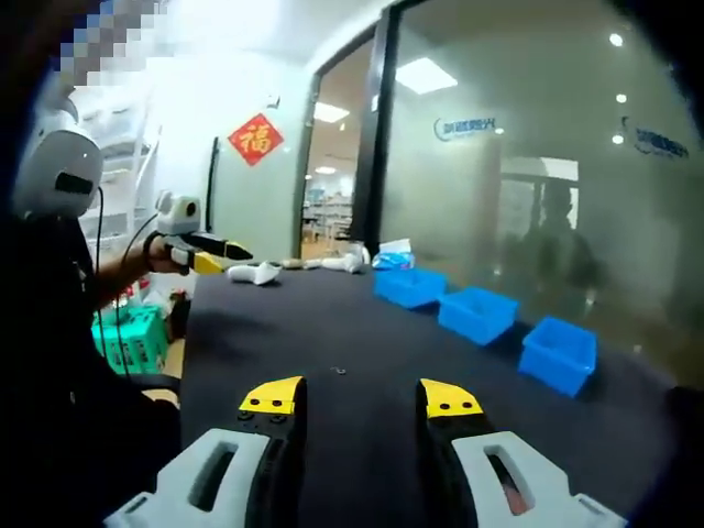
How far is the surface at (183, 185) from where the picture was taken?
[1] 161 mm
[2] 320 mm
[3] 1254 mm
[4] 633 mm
[3]
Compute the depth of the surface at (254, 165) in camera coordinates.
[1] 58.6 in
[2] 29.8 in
[1]
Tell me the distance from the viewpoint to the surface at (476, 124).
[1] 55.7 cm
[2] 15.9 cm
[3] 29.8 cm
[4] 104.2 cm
[1]
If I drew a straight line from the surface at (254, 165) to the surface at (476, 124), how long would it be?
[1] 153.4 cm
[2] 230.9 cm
[1]
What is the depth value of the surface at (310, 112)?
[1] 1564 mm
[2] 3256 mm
[1]
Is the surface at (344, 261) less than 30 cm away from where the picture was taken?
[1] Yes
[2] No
[2]
